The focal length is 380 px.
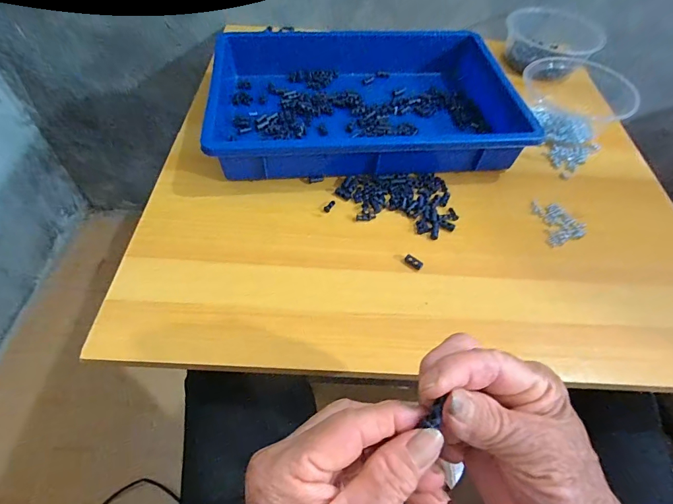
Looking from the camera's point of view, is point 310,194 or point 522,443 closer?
point 522,443

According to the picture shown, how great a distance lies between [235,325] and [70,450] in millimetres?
613

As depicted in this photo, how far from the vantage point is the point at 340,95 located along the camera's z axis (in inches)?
20.82

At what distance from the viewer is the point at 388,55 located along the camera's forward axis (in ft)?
1.848

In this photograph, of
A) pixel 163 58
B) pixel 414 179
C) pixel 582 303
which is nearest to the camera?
pixel 582 303

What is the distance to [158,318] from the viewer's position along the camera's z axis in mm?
325

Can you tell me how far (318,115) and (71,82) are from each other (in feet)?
1.904

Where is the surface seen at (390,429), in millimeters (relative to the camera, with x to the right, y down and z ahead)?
(26, 85, 182)

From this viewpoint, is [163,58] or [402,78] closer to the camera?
[402,78]

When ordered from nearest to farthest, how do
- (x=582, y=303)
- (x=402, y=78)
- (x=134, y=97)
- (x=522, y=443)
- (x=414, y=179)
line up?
1. (x=522, y=443)
2. (x=582, y=303)
3. (x=414, y=179)
4. (x=402, y=78)
5. (x=134, y=97)

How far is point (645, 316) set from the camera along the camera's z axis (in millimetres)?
351

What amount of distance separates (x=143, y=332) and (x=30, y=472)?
1.967ft

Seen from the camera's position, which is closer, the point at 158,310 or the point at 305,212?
the point at 158,310

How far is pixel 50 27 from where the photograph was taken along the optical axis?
0.677m

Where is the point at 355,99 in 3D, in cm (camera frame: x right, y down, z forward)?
(2.7, -21.0, 52.7)

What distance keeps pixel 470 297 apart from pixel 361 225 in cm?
13.1

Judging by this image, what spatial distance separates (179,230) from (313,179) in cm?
15.8

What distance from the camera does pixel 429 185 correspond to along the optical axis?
1.452 ft

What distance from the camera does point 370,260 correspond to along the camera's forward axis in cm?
38.2

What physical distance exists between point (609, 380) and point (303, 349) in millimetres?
262

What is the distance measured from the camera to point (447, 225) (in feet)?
1.338

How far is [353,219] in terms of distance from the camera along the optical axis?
16.18 inches

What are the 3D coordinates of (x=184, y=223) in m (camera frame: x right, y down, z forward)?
(-0.157, -0.029, 0.396)
